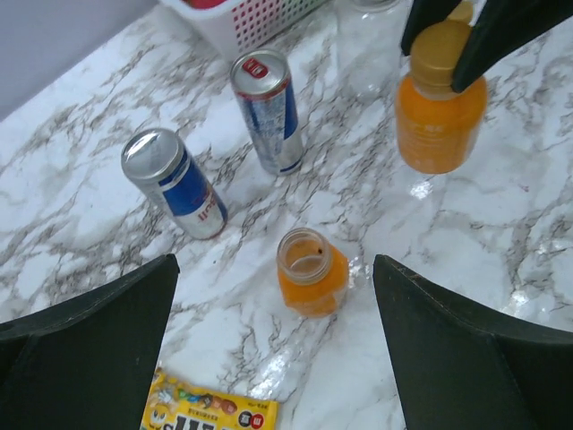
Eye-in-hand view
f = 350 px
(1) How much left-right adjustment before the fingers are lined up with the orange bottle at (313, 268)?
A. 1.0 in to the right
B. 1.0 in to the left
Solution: A.
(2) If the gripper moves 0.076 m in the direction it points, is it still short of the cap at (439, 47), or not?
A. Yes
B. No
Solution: A.
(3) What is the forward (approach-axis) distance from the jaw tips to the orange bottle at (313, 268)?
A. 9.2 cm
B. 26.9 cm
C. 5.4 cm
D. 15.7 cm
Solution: C.
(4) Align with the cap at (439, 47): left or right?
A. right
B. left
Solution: A.
